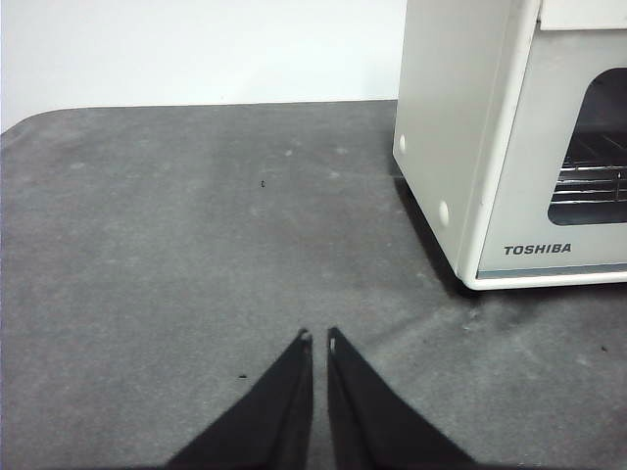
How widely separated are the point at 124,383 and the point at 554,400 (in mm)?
232

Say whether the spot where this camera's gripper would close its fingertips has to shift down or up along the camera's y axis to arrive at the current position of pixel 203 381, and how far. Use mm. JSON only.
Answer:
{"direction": "down", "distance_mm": 52}

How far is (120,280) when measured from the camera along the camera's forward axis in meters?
0.322

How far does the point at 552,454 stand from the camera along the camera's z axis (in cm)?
21.3

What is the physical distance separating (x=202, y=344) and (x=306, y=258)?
10.8 centimetres

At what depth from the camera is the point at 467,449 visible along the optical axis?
21.5 cm

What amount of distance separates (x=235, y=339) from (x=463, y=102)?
195 mm

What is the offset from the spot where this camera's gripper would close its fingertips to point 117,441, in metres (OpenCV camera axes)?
(-0.101, 0.071, 0.096)

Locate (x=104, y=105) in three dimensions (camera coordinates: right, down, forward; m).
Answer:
(-0.318, -0.192, 0.657)

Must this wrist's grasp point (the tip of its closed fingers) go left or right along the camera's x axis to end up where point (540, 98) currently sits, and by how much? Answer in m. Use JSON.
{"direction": "right", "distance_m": 0.103}

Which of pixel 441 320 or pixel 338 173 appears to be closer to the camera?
pixel 441 320

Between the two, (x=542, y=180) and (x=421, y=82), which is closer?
(x=542, y=180)

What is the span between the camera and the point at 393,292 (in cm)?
31.1

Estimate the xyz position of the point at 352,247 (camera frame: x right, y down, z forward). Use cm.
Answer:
(2.5, 1.0, 35.7)

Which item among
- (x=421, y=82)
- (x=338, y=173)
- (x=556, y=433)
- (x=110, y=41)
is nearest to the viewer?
(x=556, y=433)

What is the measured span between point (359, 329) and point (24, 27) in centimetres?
62.3

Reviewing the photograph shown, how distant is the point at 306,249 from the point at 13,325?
203 millimetres

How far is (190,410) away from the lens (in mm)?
233

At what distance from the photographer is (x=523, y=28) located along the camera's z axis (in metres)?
0.194

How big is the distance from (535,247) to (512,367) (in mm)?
71

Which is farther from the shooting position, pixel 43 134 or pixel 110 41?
pixel 110 41

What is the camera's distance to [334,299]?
30.5 cm

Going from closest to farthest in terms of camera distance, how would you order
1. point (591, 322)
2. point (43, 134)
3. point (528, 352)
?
point (528, 352), point (591, 322), point (43, 134)

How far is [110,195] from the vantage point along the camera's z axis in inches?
16.98

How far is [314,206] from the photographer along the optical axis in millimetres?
413

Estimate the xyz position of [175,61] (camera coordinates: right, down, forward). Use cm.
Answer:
(-20.6, -24.8, 63.4)

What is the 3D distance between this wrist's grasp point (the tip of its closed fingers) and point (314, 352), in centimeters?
14.9
